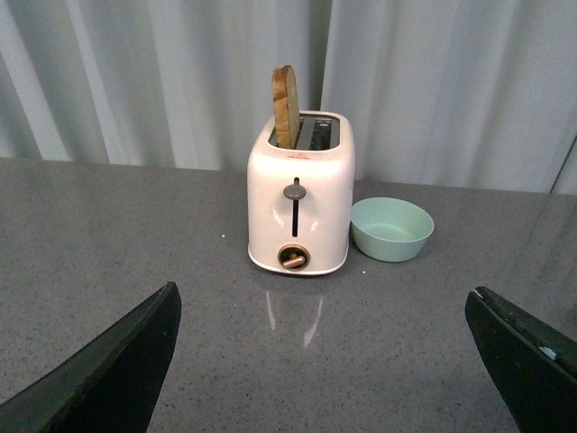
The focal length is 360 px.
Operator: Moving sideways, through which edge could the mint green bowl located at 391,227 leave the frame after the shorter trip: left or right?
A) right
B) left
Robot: A)
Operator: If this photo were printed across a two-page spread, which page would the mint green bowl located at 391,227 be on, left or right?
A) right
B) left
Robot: A)
